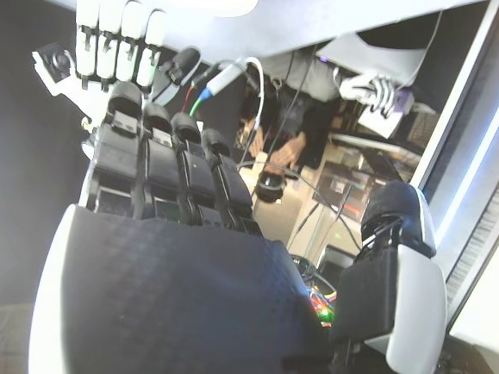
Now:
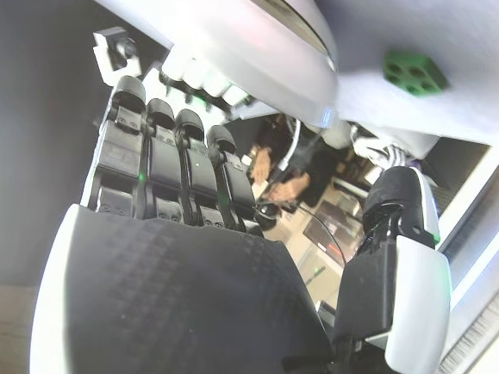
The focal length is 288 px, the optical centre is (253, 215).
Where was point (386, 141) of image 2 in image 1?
[370, 75]
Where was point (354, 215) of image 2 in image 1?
[360, 168]
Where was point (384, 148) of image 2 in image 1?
[370, 82]
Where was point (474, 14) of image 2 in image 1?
out of view
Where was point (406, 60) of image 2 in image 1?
out of view
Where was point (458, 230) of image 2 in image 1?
[451, 131]
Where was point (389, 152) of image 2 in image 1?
[376, 86]
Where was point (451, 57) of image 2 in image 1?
out of view
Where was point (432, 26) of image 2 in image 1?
out of view
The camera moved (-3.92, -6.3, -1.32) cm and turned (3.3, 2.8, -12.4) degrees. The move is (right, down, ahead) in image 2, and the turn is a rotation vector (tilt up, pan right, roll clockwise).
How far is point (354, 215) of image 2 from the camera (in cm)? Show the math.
In image 1: (360, 168)
Lens distortion: small
With the camera's turn undone = (360, 168) rotated by (-3.3, -2.8, 12.4) degrees = (349, 207)
Shift in y = 207 − 215 = -8 px, too small to triangulate
Depth ≈ 228.0 cm
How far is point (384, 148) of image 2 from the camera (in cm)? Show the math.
In image 1: (370, 82)
Lens distortion: small
With the camera's turn undone = (370, 82) rotated by (-3.3, -2.8, 12.4) degrees = (375, 129)
Shift in y = 129 − 148 = -19 px
Pixels from centre = 129 − 215 = -86 px
Depth = (focal length × move down − pixels from centre × move ahead) ÷ shift = (288 × (-6.3) − (-86) × (-1.32)) ÷ (-19) = (-1814.4 − 113.52) ÷ (-19) = -1927.92 ÷ (-19) = 101.5 cm
